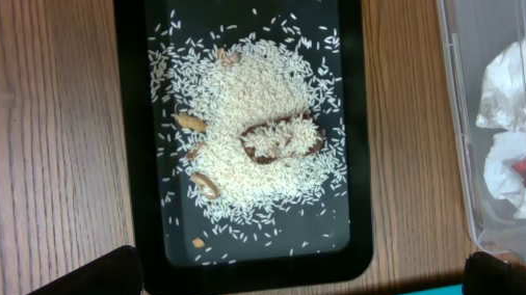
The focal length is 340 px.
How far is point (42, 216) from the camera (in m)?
0.28
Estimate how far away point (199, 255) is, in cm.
29.8
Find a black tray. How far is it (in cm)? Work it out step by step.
Pixel: (335, 259)
Edge pixels: (126, 129), (365, 117)
Size in pixels = √((365 − 126)² + (129 − 117)²) = 239 px
Actual size ≈ 20.8 cm
Distance from the camera = focal length × actual size / size in pixels = 340 × 20.8 / 239 = 29.6 cm
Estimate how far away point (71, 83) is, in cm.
28.0
